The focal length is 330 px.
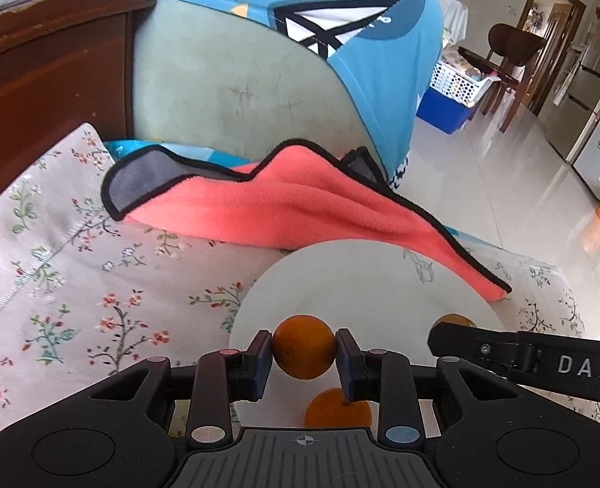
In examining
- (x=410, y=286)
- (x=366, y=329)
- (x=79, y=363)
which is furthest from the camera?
(x=410, y=286)

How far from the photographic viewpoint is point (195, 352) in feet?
0.59

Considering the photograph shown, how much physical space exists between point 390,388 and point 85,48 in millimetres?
344

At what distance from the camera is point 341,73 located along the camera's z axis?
0.27m

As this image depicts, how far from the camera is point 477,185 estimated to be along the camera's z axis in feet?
3.99

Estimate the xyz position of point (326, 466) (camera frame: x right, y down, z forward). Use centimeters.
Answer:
(0.5, 4.0, 5.1)

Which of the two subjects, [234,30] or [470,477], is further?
[234,30]

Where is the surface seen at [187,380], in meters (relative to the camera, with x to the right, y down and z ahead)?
(-0.034, 0.041, 0.090)

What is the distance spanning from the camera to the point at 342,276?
0.24 meters

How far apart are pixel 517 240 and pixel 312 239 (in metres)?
1.07

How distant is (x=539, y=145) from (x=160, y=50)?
3.05 meters

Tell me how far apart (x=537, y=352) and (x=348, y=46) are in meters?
0.27

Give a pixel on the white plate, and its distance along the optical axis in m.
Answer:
[350, 280], 0.240 m

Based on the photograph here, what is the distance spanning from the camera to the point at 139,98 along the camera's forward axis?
338 millimetres

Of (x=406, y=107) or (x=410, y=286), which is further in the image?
(x=406, y=107)

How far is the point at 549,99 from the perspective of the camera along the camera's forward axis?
2.83m

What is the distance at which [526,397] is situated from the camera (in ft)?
0.20

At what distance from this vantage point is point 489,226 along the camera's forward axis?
1.01 m
